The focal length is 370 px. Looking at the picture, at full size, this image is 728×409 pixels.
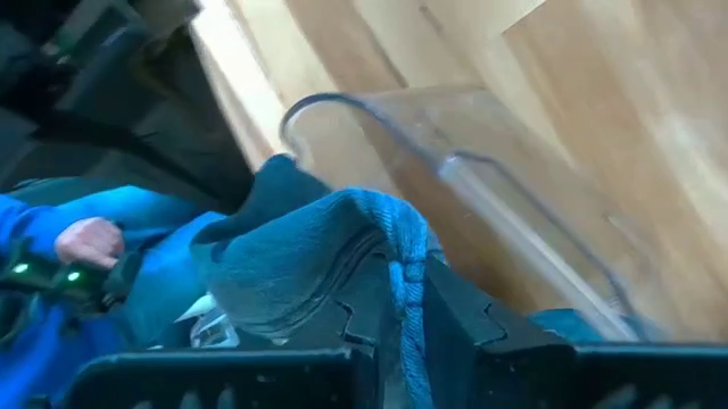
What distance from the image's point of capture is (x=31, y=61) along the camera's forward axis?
0.096 meters

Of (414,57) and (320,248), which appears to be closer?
(320,248)

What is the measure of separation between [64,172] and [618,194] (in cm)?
21.9

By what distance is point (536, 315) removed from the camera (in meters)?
0.219

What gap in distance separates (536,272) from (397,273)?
0.147m

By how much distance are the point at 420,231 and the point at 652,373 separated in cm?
6.6

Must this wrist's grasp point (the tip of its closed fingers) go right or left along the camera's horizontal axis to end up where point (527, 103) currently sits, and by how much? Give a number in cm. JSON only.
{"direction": "right", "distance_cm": 6.6}

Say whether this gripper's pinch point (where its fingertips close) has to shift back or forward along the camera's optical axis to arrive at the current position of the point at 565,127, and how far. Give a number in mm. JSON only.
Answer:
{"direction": "forward", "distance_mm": 63}

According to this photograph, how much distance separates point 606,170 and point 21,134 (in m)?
0.218

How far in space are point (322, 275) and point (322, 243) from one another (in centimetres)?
1.2

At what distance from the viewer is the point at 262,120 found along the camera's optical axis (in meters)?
0.289

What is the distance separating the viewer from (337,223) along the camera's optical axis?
0.359 feet

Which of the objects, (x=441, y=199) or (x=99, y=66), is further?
(x=441, y=199)

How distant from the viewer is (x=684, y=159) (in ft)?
0.497

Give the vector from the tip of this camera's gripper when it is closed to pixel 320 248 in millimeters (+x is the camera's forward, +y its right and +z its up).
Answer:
(7, -26, 5)

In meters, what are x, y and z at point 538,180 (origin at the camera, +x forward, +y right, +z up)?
(0.188, 0.086, 0.012)

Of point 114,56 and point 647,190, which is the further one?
point 647,190

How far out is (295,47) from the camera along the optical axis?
242 millimetres

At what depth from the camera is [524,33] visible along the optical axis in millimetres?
165

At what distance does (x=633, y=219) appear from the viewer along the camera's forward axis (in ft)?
0.562

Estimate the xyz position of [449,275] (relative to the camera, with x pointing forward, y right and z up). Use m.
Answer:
(0.088, 0.019, -0.017)

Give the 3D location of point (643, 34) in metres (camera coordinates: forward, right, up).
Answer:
(0.143, 0.107, 0.067)

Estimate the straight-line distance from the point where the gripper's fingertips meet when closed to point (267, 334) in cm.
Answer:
6.2

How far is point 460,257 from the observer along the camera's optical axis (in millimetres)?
237

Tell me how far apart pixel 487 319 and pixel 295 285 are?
7.5cm

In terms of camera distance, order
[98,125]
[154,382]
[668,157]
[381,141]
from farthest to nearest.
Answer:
[381,141] → [668,157] → [98,125] → [154,382]

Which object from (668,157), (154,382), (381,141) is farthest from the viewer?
(381,141)
